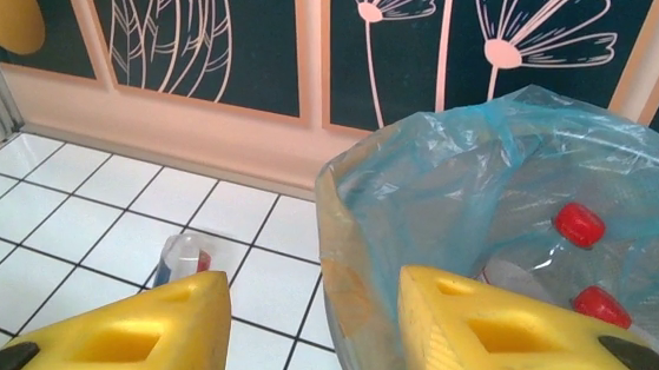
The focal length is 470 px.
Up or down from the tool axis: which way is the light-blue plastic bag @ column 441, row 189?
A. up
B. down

B.

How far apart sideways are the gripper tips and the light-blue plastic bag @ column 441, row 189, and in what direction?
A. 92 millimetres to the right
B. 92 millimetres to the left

A.

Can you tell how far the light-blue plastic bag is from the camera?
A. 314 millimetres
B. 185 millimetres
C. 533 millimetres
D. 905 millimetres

A.

